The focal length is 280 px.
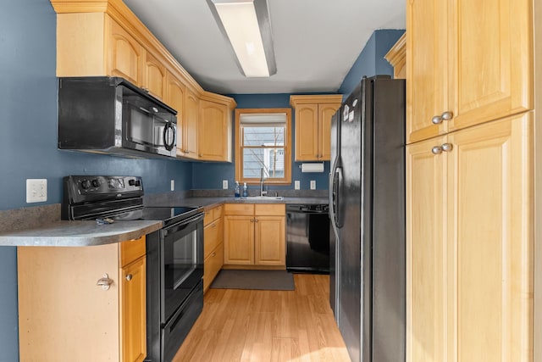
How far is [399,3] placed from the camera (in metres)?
2.03

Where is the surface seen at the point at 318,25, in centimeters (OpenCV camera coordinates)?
(39, -130, 233)

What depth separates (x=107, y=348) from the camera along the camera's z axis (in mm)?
1298

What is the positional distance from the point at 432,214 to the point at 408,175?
260 millimetres

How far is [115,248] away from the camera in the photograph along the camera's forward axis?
128cm

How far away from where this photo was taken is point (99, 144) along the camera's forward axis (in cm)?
163

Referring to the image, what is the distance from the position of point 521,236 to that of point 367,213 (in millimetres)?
680

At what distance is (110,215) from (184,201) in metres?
1.32

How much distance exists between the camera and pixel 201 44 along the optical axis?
8.71ft

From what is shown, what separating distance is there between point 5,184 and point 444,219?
190 centimetres

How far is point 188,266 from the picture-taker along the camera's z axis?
2.12 metres

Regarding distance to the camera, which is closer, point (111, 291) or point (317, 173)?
point (111, 291)

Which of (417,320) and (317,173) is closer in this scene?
(417,320)

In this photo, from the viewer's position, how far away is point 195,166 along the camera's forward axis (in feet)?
13.6

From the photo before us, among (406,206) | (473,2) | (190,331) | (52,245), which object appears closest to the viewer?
(473,2)

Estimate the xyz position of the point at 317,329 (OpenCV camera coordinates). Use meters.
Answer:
(0.36, 1.17, 2.18)

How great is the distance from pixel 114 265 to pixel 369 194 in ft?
4.10

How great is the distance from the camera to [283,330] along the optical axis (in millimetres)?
2162

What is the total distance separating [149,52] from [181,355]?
219 centimetres

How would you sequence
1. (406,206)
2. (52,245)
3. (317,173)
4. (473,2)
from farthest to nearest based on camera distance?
(317,173), (406,206), (52,245), (473,2)

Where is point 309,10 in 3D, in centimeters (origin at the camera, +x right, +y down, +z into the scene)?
(29, -129, 211)

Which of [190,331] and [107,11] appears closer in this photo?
[107,11]

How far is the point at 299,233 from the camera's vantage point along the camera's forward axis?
3494 millimetres
